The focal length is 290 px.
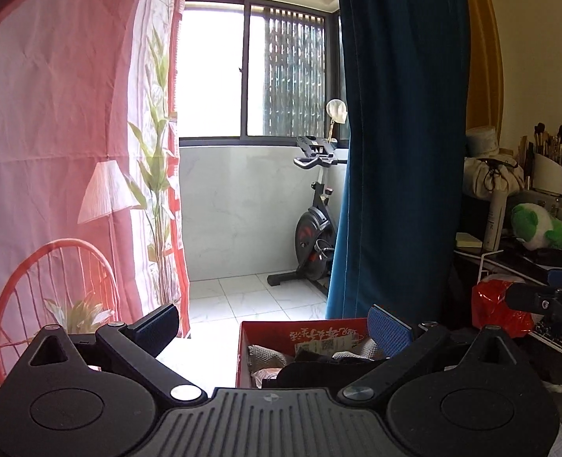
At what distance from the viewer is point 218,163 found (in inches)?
81.67

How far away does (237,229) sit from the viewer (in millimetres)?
2236

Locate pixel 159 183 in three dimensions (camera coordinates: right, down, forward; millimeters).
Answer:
(-393, -150, 892)

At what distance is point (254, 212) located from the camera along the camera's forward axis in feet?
7.396

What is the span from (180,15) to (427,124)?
0.983 m

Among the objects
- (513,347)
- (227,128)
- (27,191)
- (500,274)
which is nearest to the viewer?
(513,347)

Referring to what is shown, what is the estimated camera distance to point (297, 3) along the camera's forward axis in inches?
78.60

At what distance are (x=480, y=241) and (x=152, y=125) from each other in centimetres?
99.4

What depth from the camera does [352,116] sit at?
0.571 m

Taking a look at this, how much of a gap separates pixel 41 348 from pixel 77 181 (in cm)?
52.2

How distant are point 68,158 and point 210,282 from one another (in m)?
1.855

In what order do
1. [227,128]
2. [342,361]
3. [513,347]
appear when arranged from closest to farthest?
[513,347] < [342,361] < [227,128]

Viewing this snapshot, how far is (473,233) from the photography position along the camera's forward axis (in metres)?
0.681

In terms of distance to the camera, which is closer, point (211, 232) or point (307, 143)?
point (307, 143)

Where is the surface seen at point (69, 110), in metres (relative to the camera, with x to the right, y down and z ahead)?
(-0.385, -0.221, 0.404)

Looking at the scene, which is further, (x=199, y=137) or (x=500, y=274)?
(x=199, y=137)

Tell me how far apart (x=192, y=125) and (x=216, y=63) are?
0.536 meters

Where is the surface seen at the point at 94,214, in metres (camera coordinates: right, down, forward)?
(-0.392, -0.031, 0.531)

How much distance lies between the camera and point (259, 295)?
78.42 inches

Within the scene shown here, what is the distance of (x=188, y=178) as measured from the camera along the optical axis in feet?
6.630

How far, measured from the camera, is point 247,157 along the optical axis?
214.5cm

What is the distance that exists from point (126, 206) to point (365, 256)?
23.56 inches

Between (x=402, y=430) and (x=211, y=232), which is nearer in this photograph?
(x=402, y=430)
